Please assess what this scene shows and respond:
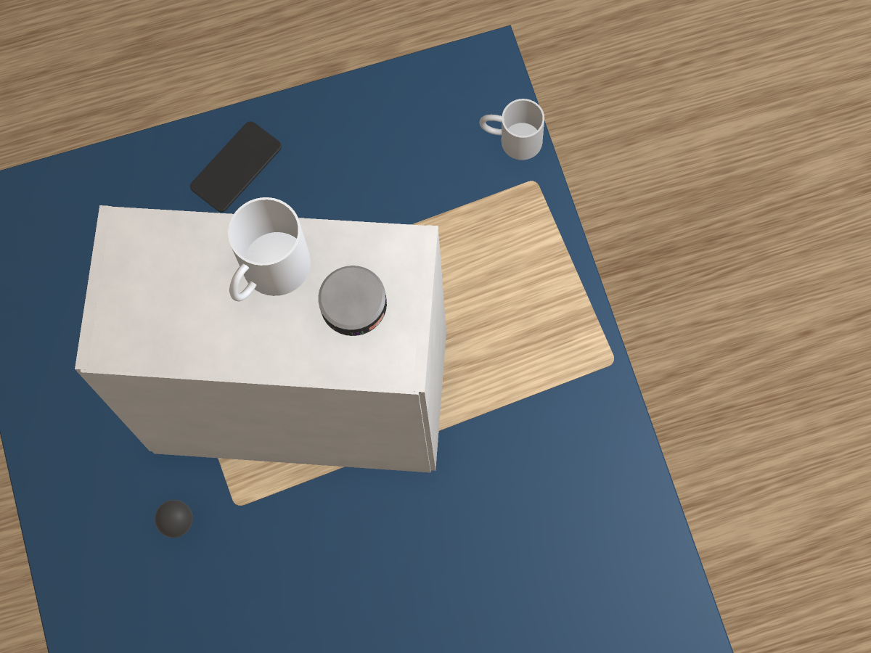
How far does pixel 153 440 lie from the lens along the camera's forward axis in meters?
2.31

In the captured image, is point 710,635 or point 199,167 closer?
point 710,635

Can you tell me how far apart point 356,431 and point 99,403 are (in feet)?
1.65

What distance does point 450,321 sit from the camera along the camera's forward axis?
8.050 ft

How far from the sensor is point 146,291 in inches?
78.53

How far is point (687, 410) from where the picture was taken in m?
3.06

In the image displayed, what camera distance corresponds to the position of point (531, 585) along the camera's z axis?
2.33m

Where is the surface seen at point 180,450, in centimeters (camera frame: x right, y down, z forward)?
(-38.9, 19.0, 236.9)

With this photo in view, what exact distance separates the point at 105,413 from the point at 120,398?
1.186 feet

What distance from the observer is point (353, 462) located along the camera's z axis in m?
2.35

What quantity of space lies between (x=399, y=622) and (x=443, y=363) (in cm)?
40.4

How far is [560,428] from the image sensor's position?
7.869ft

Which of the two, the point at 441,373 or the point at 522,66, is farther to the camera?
the point at 522,66

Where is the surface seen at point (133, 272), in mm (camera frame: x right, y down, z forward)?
(-390, -70, 2003)

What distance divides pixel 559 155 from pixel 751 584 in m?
0.95

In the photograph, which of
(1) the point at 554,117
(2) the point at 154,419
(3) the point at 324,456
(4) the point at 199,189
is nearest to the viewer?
(2) the point at 154,419

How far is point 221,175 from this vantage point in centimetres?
253.5
